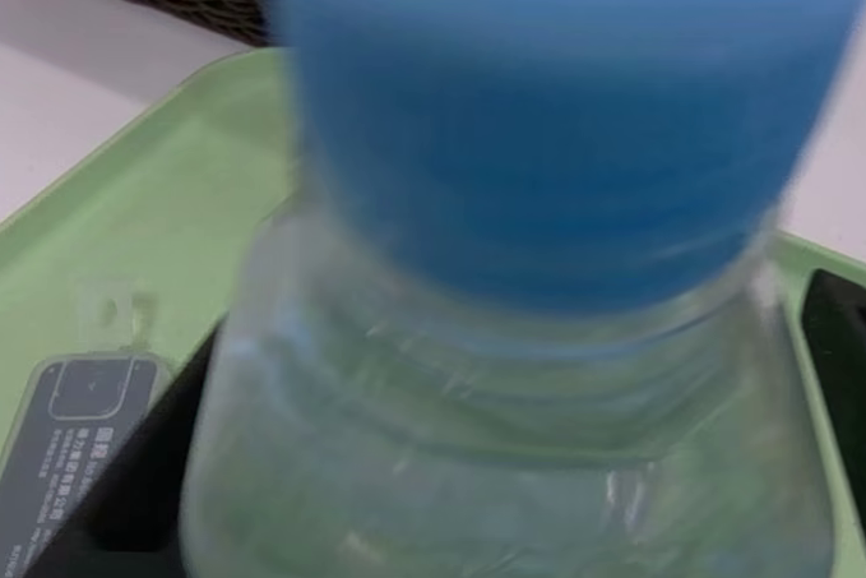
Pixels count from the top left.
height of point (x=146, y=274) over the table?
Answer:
About 0.0 centimetres
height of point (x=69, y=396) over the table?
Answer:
About 1.6 centimetres
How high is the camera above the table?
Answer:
About 19.7 centimetres
